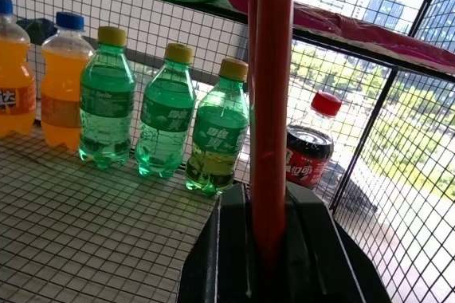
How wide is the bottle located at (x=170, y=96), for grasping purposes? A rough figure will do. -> ~5 cm
